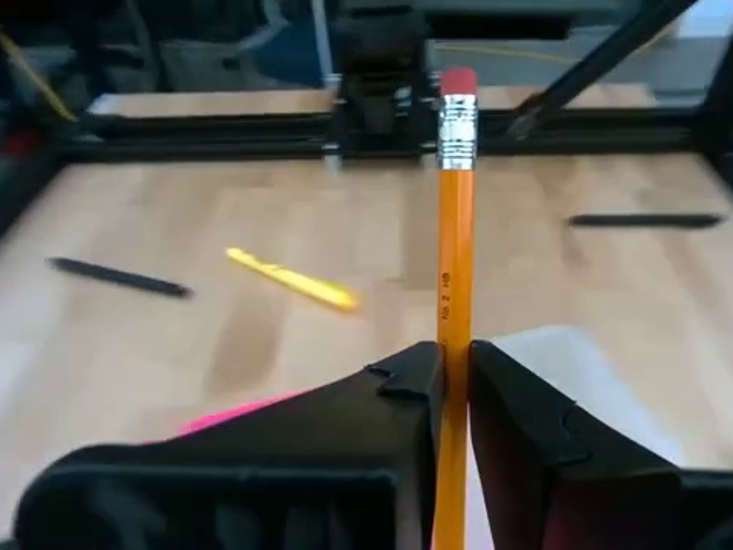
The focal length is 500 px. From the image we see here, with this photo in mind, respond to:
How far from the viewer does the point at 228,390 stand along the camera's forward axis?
35.2cm

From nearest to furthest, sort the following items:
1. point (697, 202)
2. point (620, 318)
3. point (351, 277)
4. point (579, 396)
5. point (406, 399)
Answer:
1. point (406, 399)
2. point (579, 396)
3. point (620, 318)
4. point (351, 277)
5. point (697, 202)

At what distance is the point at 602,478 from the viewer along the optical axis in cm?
5.3

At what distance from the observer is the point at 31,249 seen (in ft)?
1.566

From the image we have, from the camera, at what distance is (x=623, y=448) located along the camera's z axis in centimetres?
6.2

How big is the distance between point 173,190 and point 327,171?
16.4 cm

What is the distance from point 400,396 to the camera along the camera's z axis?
0.075m

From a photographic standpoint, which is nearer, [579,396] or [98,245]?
[579,396]

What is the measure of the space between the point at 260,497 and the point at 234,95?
2.292ft

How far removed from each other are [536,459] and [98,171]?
0.616 m

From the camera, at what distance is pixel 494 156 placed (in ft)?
1.778

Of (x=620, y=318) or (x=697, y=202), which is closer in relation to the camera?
(x=620, y=318)

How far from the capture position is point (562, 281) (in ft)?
1.327

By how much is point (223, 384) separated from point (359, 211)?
21.5 cm

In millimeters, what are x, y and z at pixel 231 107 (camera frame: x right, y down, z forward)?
(-171, -212, 637)

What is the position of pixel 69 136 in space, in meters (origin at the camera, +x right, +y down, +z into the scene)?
(-0.348, -0.162, 0.595)

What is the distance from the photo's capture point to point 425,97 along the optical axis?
539 mm

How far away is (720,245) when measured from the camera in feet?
1.384

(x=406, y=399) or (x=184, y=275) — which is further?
(x=184, y=275)

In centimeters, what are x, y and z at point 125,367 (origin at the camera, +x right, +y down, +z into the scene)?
(-17.7, 6.8, 37.2)

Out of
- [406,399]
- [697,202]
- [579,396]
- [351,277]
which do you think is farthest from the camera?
[697,202]

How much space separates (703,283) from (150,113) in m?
0.641

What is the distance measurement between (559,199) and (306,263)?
10.10 inches
